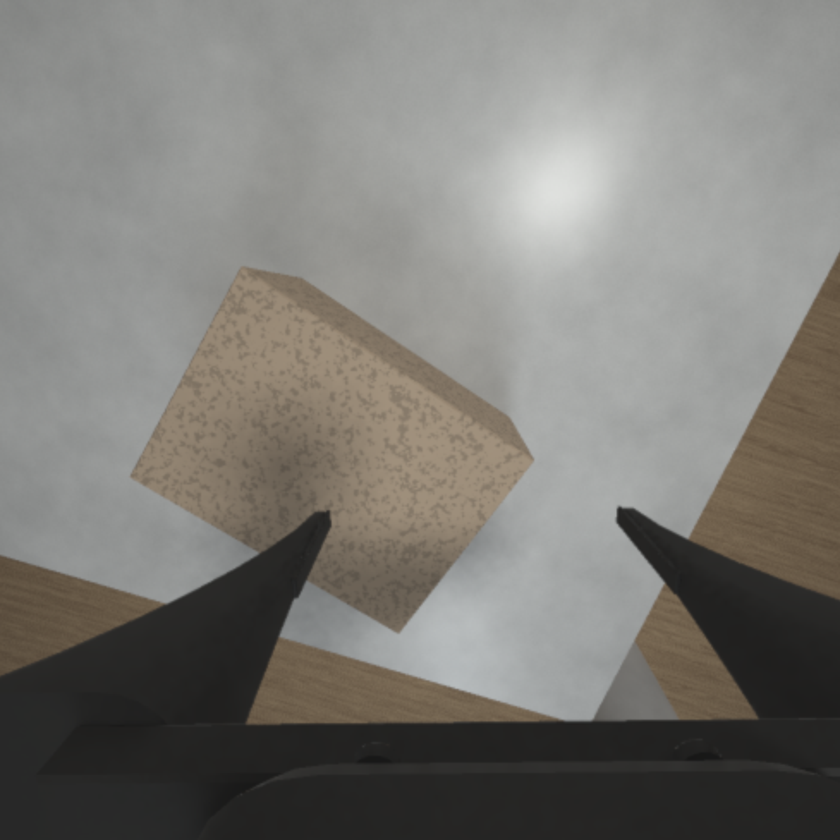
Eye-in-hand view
Q: What horizontal-and-vertical displacement aligns the gripper with the box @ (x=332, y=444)? Use mm. Positive means right and up.
A: [-53, 3]
Q: Is pixel (x=57, y=85) less than 110 millimeters away from the gripper tips or not? True or false?
A: False.
Q: Quick one: lateral offset from the jaws to pixel (x=220, y=566)? Use mm. Use signs: + is right.
A: -146
Q: How far away along the pointing direction is the box from the gripper fingertips? Use mm.
A: 50
